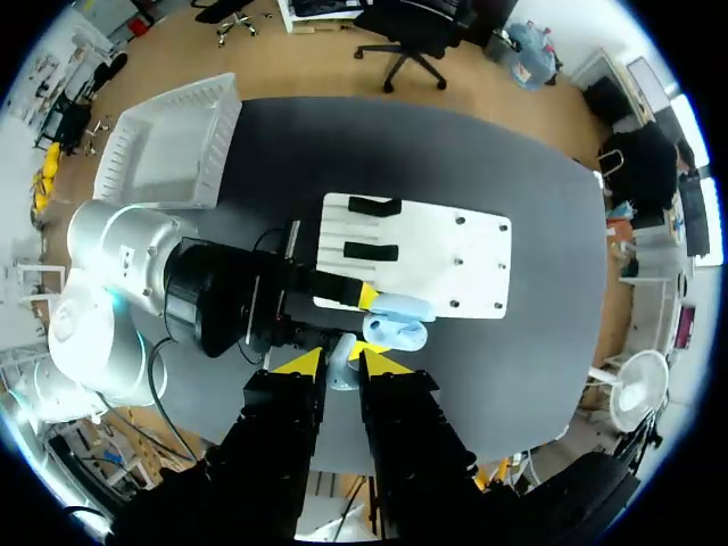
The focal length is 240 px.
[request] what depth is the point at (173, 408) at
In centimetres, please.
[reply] 32.8cm
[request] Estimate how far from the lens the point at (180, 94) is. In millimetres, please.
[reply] 286mm
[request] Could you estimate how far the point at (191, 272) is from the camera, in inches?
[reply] 4.1in
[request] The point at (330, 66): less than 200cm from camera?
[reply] yes
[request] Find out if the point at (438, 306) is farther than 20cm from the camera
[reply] yes
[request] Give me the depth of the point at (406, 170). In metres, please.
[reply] 0.336m
